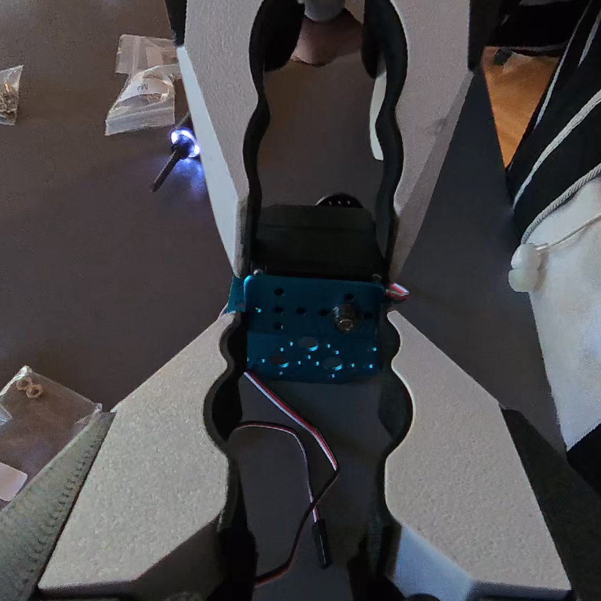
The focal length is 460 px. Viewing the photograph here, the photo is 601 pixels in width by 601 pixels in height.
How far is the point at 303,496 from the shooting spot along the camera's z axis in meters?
0.157

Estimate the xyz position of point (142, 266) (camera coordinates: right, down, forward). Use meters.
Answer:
(-0.073, -0.013, 0.219)

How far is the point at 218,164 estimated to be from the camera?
139 mm

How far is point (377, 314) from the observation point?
14.2 centimetres

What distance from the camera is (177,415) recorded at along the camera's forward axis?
0.091 meters

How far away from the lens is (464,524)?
0.216 feet

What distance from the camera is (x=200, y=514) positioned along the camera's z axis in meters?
0.069

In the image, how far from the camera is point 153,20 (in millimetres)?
353

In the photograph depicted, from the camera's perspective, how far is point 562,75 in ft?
0.738

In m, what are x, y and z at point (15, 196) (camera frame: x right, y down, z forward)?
(-0.142, -0.049, 0.242)

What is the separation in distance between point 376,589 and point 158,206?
0.654ft

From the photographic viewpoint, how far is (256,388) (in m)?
0.183

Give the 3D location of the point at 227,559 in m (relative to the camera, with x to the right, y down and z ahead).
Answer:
(-0.012, 0.042, 0.070)
